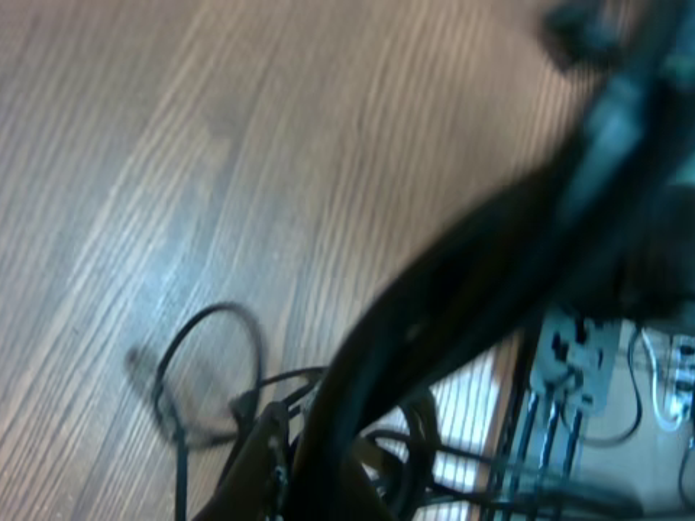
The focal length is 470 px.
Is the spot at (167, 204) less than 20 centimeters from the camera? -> Nope.
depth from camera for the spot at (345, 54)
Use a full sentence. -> The distance between the lens and the spot at (345, 54) is 43.0 centimeters.
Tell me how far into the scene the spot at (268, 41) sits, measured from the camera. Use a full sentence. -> The depth of the spot at (268, 41) is 41.4 centimeters.
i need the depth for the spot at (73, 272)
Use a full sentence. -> The spot at (73, 272) has a depth from the camera of 34.2 centimeters.
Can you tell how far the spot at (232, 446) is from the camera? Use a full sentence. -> The distance between the lens and the spot at (232, 446) is 34.9 centimeters.
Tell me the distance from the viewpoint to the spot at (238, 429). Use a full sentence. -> In camera coordinates, the spot at (238, 429) has a depth of 35.2 centimeters.
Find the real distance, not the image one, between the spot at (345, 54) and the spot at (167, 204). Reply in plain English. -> Straight-line distance, the spot at (345, 54) to the spot at (167, 204): 21.1 centimeters.
